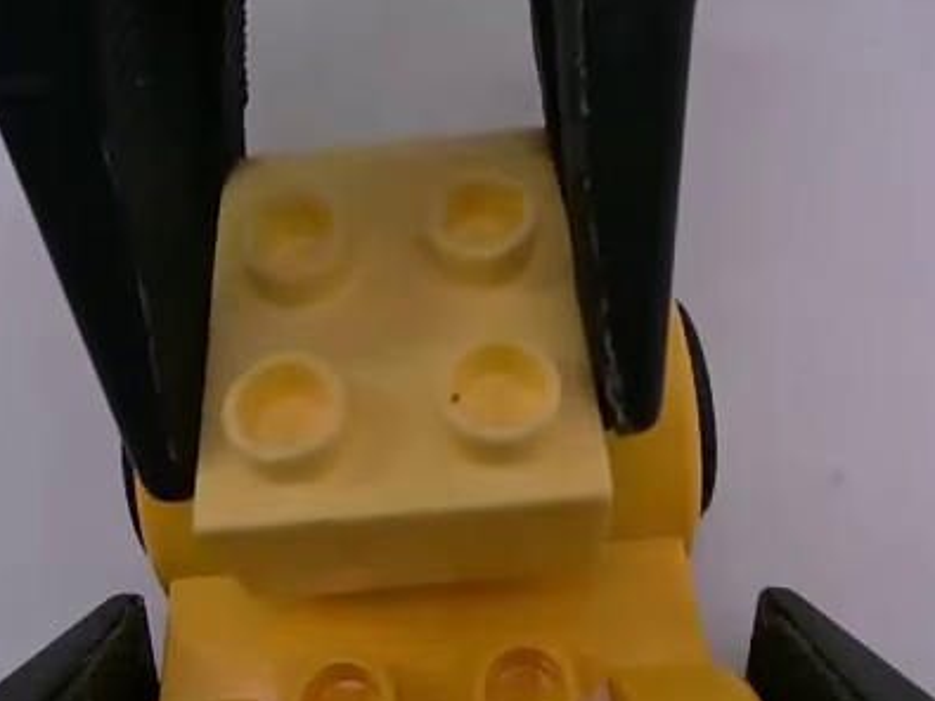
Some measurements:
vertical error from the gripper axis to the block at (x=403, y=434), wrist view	up: 2.9cm
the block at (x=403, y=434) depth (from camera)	7.9cm
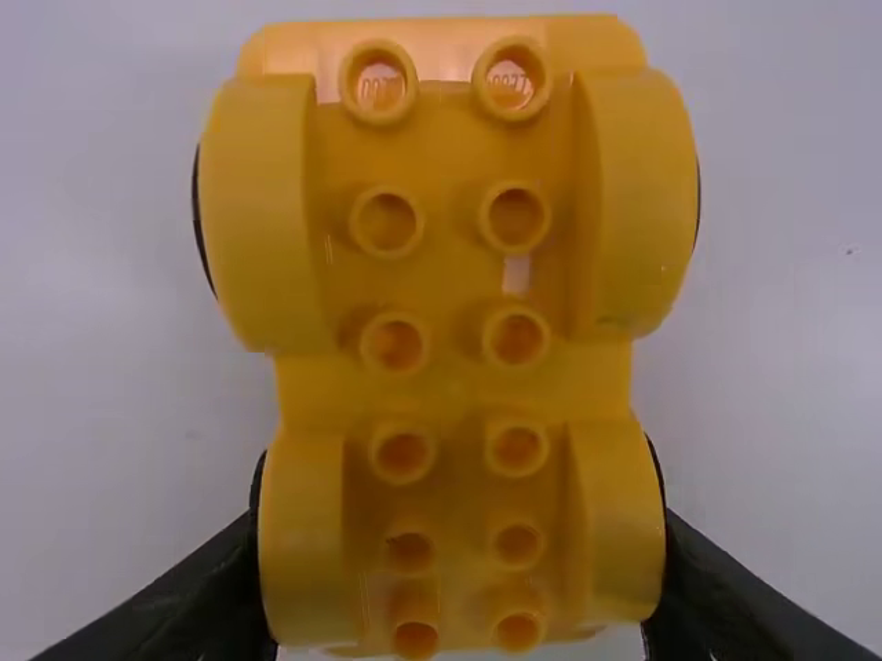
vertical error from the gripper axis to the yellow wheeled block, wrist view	up: 5.8cm
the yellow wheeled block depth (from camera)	6.8cm
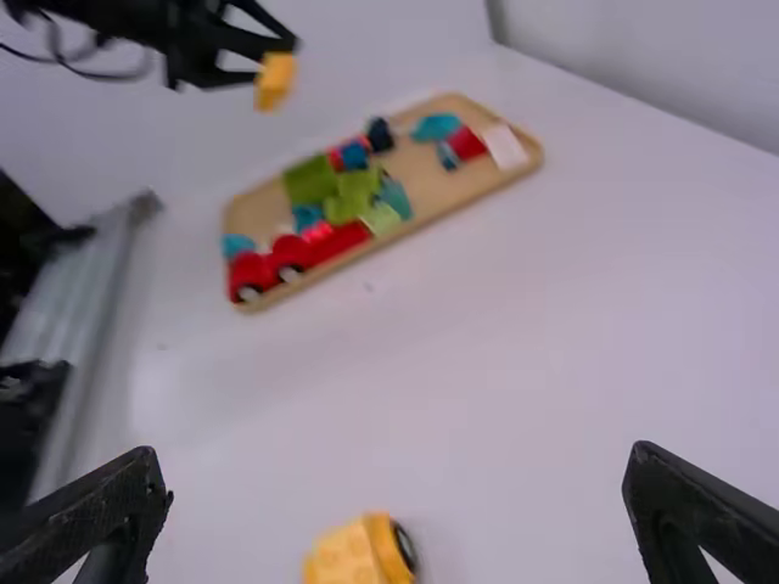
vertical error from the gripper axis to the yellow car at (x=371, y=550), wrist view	down: 15.6cm
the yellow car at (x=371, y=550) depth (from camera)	25.0cm
